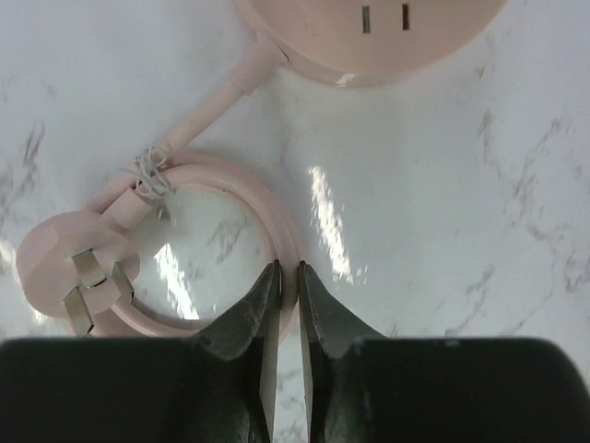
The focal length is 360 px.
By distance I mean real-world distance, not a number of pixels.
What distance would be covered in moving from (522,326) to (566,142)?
89 millimetres

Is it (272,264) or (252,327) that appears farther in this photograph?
(272,264)

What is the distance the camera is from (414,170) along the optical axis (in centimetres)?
15.4

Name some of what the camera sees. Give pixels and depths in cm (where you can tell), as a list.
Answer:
- pink flat-pin plug (78, 277): 11.9 cm
- round pink outlet block (369, 31): 12.0 cm
- pink cord (277, 226)

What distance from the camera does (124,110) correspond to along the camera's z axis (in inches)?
5.50

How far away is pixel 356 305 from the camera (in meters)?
0.168

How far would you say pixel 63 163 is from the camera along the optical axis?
0.468 feet

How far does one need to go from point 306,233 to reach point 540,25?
0.126 meters

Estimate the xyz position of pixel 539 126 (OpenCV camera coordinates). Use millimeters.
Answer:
(106, -41, 153)

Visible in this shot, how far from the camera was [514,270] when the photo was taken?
0.557 feet

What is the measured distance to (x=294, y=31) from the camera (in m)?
0.123

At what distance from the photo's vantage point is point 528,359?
32mm

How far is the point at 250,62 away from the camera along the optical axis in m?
0.134

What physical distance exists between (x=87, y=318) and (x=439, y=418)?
122 mm

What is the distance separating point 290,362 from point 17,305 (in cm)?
12.4

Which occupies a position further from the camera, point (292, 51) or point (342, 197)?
point (342, 197)

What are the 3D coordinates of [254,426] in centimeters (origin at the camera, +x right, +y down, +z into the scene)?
(-0.7, 3.9, 6.9)

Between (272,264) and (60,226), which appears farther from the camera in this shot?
(272,264)
